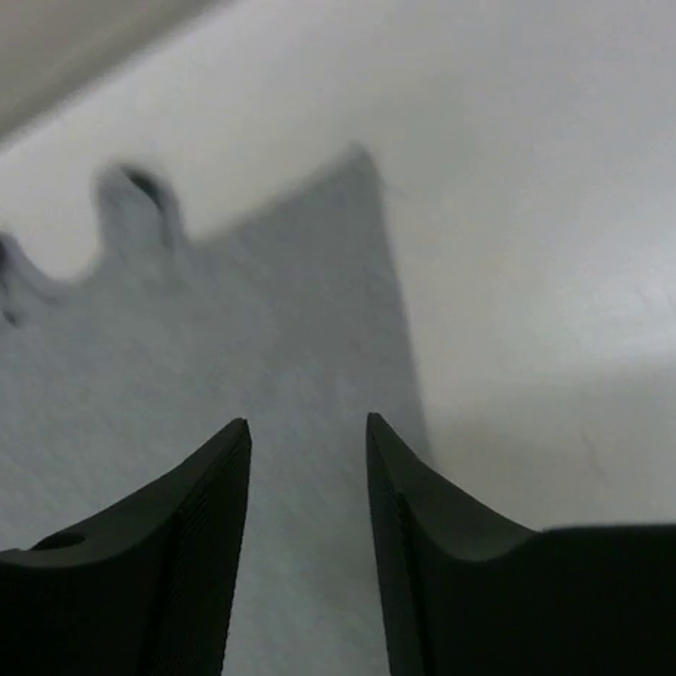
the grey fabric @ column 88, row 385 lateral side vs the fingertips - left
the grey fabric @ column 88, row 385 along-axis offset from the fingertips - 4.6 in
